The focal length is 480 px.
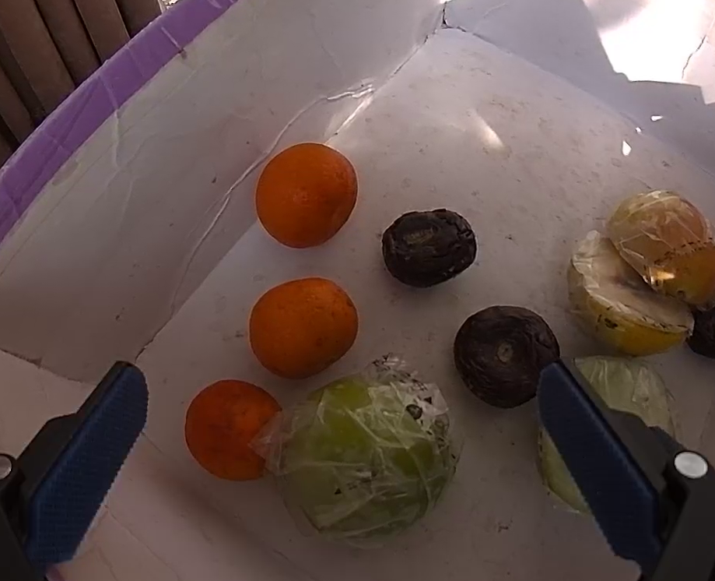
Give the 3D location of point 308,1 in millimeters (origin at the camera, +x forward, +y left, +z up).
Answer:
(164, 19, 113)

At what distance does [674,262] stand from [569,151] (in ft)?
0.32

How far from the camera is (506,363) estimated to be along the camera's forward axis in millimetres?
174

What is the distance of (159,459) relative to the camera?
7.07 inches

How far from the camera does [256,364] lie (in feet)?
0.65

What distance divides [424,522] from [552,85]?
244 millimetres

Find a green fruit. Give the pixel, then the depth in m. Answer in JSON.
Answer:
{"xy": [370, 460], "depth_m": 0.136}

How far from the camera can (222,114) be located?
6.46 inches

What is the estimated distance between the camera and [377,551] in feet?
0.55

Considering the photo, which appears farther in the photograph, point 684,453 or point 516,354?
point 516,354

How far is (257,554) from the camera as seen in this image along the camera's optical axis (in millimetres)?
166

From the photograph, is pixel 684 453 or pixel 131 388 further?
pixel 131 388

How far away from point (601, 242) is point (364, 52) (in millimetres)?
146

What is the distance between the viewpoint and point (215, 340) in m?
0.20

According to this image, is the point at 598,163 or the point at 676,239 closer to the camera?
the point at 676,239

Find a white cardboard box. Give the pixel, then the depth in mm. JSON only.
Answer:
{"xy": [269, 32], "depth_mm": 159}

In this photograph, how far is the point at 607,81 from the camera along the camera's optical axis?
0.24 meters

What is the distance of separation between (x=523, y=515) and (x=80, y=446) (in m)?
0.16

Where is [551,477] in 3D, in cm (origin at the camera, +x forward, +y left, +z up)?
(15.3, -6.9, -6.8)
